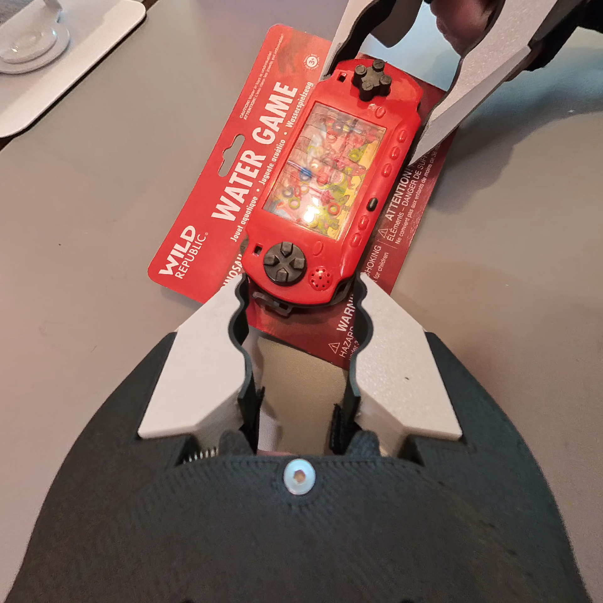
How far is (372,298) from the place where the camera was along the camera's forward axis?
10.9 centimetres

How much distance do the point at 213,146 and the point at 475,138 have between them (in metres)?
0.212

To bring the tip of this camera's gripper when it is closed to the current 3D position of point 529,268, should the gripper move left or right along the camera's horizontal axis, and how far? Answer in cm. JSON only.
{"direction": "right", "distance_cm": 14.4}

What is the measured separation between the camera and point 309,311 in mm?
150

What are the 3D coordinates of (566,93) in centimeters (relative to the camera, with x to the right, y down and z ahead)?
(21.2, -16.7, 20.3)

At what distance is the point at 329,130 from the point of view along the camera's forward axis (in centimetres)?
14.5

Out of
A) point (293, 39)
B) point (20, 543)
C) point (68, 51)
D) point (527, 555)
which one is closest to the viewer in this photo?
point (527, 555)

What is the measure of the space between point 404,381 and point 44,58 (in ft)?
1.470

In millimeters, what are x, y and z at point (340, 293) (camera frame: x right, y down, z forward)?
(22, -5, 145)

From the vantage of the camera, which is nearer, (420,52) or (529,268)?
(529,268)

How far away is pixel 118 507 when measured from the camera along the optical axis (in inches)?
1.90

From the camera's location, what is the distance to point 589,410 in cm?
13.3

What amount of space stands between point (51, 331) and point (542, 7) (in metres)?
0.318

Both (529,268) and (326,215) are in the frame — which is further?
(529,268)

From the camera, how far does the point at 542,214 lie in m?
0.171

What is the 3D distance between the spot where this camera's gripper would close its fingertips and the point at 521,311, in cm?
13.4

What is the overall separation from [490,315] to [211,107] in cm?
28.2

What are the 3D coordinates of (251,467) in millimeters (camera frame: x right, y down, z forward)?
(-10, 33, 50)

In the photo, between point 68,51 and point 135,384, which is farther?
point 68,51

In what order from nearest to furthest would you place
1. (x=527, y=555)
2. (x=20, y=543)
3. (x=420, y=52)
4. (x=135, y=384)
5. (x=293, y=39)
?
1. (x=527, y=555)
2. (x=135, y=384)
3. (x=20, y=543)
4. (x=293, y=39)
5. (x=420, y=52)

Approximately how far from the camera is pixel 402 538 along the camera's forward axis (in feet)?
0.136

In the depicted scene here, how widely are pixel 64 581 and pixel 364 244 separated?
14.2 centimetres

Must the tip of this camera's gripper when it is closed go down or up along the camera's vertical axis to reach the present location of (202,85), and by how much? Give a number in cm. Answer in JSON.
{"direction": "up", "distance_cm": 19.1}

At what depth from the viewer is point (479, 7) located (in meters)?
0.151

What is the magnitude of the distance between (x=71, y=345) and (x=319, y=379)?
0.538 feet

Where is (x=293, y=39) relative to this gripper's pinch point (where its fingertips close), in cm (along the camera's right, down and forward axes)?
(-0.6, -16.2, 2.0)

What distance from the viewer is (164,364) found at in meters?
0.078
